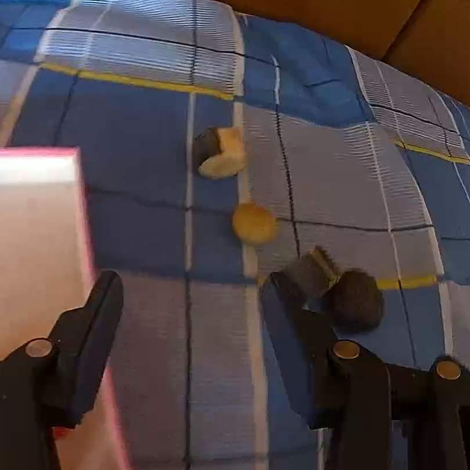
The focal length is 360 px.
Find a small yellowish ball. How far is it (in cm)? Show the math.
Location: (253, 223)
Edge pixels: (233, 214), (275, 237)
Apparent size = √((275 − 233)² + (237 − 214)²) = 48 px
Physical size ≈ 3.1 cm
Depth = focal length × physical size ÷ apparent size = 360 × 3.1 ÷ 48 = 23.2 cm
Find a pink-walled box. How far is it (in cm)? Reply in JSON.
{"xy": [77, 188], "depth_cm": 18.3}
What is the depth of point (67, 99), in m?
0.254
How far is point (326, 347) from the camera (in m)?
0.074
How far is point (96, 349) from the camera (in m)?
0.080
